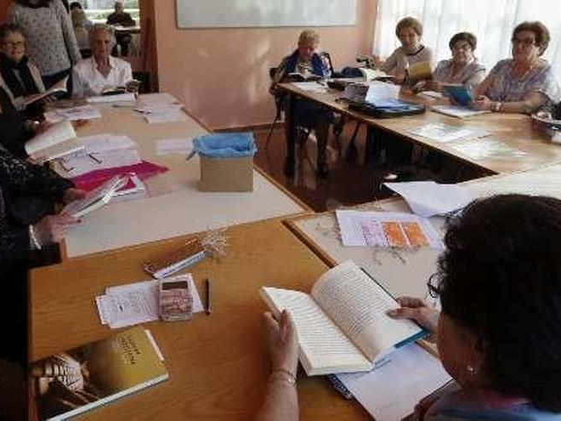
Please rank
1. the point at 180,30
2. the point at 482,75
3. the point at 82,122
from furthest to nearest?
the point at 180,30 > the point at 482,75 > the point at 82,122

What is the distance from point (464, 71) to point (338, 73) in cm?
107

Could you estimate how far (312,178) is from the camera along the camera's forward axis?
4.34m

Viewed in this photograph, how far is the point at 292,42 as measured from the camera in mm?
5631

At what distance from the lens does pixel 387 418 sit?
946 mm

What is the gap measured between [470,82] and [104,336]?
3548 millimetres

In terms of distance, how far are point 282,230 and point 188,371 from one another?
2.25ft

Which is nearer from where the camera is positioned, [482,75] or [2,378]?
[2,378]

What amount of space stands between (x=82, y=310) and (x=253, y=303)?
15.9 inches

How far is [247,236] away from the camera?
1591 mm

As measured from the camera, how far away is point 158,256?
144 centimetres

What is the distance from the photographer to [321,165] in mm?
4392

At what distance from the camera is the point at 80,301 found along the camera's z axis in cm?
125

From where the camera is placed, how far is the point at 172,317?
1.18 meters

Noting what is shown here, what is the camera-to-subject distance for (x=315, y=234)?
1.64m

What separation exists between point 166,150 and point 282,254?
46.1 inches

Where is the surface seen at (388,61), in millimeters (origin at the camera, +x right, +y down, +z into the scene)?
(973, -1339, 4757)

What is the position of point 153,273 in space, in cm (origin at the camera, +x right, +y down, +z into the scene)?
(-33, 16, 136)

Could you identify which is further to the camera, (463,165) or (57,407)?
(463,165)

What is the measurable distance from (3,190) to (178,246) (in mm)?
947

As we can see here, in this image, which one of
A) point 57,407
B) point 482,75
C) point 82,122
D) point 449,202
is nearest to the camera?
point 57,407

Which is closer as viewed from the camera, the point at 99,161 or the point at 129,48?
the point at 99,161

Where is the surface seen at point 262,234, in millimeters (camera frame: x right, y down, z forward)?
(-57, 73, 1612)
